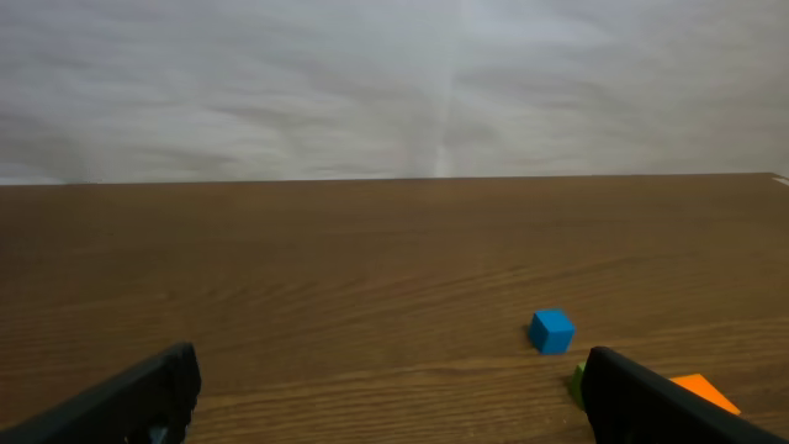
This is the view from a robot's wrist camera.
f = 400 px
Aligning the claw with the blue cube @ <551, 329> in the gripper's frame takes 5 in to the right and 6 in down.
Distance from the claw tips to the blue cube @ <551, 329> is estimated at 11 in.
